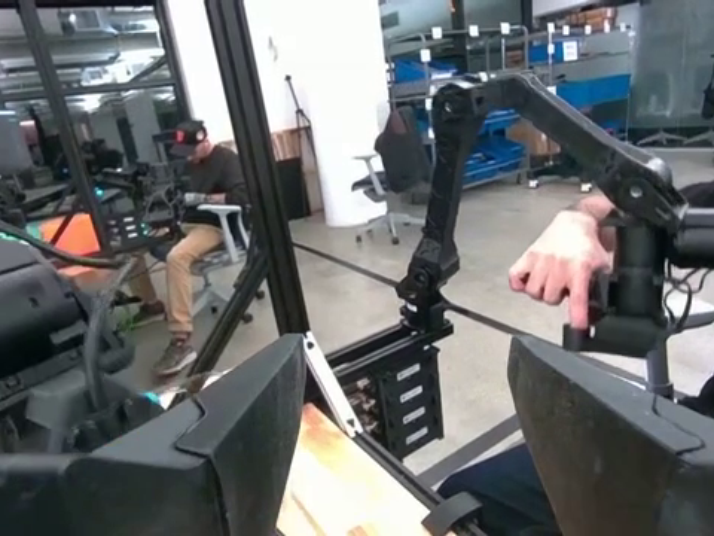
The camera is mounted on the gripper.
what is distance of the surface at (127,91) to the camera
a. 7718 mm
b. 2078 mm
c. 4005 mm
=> c. 4005 mm
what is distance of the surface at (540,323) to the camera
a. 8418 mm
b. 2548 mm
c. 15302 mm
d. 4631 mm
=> b. 2548 mm
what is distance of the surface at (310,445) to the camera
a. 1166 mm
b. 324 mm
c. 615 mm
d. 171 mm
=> c. 615 mm
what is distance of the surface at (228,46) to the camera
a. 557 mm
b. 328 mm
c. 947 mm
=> a. 557 mm
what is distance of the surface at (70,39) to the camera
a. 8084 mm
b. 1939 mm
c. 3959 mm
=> c. 3959 mm
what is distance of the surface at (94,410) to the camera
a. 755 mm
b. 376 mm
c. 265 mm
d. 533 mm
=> c. 265 mm
